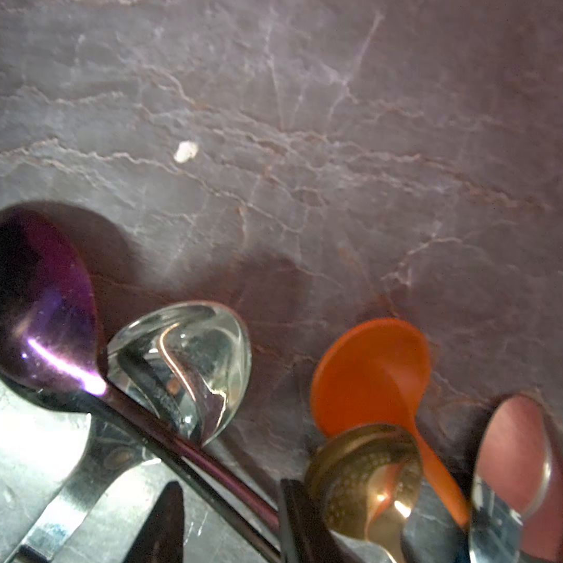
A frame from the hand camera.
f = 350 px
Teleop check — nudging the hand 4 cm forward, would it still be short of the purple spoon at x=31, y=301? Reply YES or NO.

NO

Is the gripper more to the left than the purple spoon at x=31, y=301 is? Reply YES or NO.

NO

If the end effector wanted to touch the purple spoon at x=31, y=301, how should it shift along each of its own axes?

left 5.5 cm, up 4.6 cm, forward 2.2 cm

